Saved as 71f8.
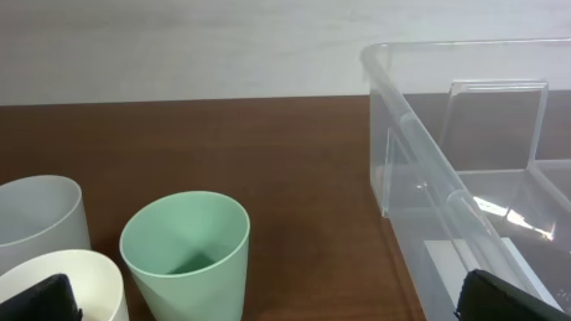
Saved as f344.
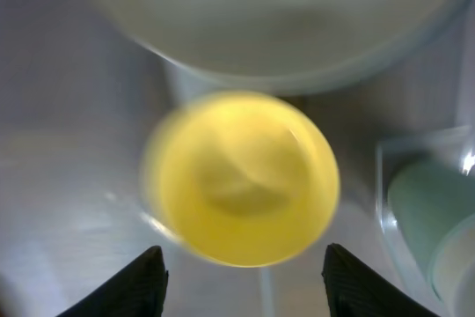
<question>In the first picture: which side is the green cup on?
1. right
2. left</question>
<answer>2</answer>
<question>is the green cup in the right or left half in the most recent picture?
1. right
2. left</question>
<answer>1</answer>
